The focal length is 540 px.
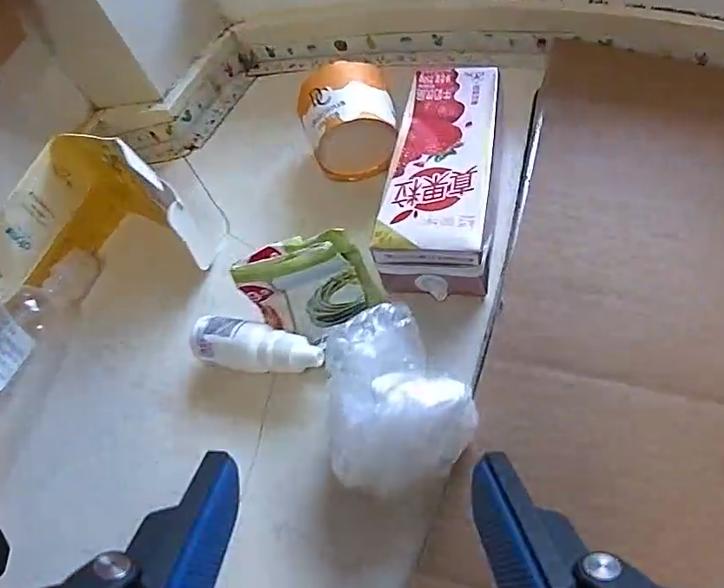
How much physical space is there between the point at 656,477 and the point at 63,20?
0.460 meters

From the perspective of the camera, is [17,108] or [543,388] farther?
[17,108]

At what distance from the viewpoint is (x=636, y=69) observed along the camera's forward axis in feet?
0.976

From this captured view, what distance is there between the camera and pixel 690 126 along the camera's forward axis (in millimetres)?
263

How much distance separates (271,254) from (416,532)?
5.61 inches

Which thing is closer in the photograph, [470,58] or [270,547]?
[270,547]

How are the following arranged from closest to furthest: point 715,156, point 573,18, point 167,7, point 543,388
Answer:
point 543,388 → point 715,156 → point 573,18 → point 167,7

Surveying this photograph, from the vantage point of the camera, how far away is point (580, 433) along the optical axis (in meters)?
0.198

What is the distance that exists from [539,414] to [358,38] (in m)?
0.317

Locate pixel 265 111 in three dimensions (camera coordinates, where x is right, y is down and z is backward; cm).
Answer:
(-7.4, -14.2, -39.1)

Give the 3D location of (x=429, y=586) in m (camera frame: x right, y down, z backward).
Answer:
(0.027, 0.113, -0.183)

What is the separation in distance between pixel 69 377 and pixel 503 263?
0.896 ft

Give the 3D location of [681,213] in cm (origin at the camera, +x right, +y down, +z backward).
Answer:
(16.4, -4.3, -23.6)

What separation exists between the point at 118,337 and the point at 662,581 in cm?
31.9

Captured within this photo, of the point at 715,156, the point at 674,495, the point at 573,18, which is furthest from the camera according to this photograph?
the point at 573,18

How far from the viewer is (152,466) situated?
0.835 ft

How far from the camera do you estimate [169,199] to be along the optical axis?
0.957 feet

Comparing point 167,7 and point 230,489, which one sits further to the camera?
point 167,7

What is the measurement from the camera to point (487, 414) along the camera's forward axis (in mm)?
213

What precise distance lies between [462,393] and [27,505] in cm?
27.2

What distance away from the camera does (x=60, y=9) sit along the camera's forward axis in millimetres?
305

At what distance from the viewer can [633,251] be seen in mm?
233

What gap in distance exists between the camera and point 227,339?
24.9 cm
